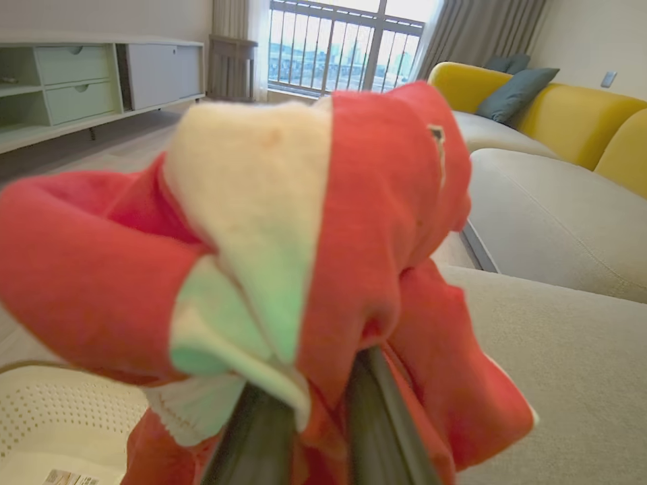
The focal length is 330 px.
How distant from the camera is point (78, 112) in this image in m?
1.422

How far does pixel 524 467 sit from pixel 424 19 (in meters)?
4.395

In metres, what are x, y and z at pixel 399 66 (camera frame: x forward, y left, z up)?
(3.843, -0.890, 2.051)

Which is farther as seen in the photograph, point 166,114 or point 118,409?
point 166,114

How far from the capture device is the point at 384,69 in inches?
152.11

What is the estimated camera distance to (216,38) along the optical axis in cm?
314.4

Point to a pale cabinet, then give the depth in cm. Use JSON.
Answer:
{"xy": [23, 95], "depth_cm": 124.6}

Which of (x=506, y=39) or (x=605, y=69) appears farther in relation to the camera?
(x=506, y=39)

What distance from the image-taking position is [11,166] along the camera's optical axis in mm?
1368

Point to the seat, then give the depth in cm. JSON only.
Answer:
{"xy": [615, 377], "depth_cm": 33.2}

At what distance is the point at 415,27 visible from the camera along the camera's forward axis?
3.663 metres

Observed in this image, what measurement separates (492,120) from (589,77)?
67.6 centimetres

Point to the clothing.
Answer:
(265, 256)

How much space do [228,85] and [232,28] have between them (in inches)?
21.75

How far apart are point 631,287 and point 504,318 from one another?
414 millimetres

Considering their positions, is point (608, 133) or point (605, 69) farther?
point (605, 69)

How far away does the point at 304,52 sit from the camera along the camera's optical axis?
3791 mm

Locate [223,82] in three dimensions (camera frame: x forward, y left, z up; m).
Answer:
(3.300, 1.007, 1.613)

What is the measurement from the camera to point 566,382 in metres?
0.319

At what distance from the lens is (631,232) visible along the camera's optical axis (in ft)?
2.530
